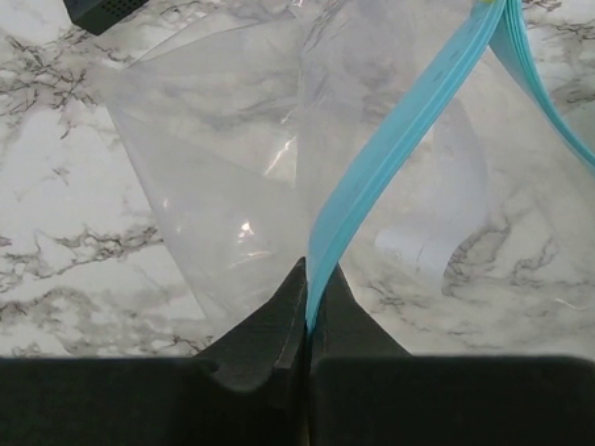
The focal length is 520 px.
How much distance lies between pixel column 519, row 128 and pixel column 298, row 157, point to point (millimeters)? A rough figure will do. Answer in JSON.
=> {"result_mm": 133}
Estimate, in the real 3D scene, the distance from pixel column 140, row 238 to pixel column 263, row 295. Measure in millimeters. A rough figure will do. Answer in JSON.
=> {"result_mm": 99}
Give the depth of pixel column 263, row 295 relative to the camera. Measure in millimeters. A rough figure will do. Answer in JSON.
=> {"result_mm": 330}
Which one's further back, pixel column 298, row 157 or pixel column 571, row 251? Answer in JSON.
=> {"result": "pixel column 298, row 157"}
What's the range from the camera to pixel column 519, row 128 (millimeters)? A rough figure will do. Answer in JSON.
=> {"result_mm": 284}
Pixel column 257, row 367 or pixel column 469, row 363, which one's closer? Answer in JSON.
=> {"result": "pixel column 469, row 363"}
How far off is pixel column 140, row 238 from whoever took this picture (millimeters)? A rough figure will do. Answer in JSON.
=> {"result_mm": 365}
